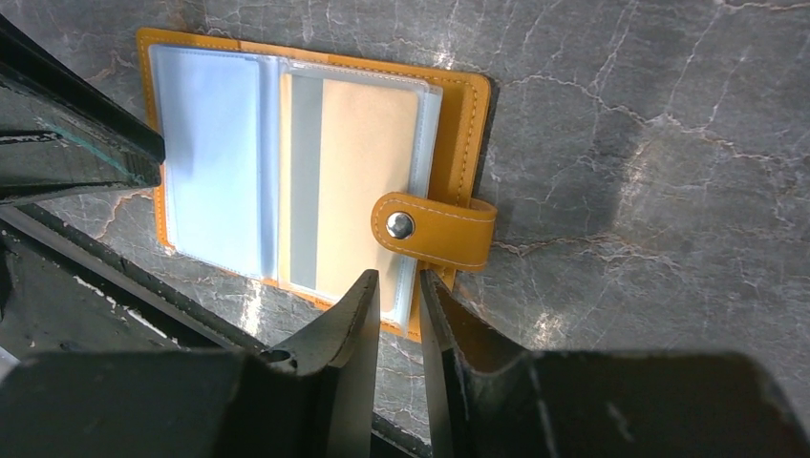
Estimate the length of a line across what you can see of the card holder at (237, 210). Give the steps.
True span: about 9.8 cm
Opposite edges: (292, 291), (326, 54)
Span in the image = sqrt((326 - 292)^2 + (291 - 54)^2) = 239 px
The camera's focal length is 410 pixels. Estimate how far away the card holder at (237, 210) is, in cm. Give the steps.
Depth = focal length * true span / span in the image = 410 * 9.8 / 239 = 16.8 cm
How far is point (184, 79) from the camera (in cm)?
17.1
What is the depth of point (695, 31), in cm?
11.0
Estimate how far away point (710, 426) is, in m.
0.030
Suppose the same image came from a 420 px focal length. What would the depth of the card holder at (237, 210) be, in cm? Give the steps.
Depth = focal length * true span / span in the image = 420 * 9.8 / 239 = 17.2 cm
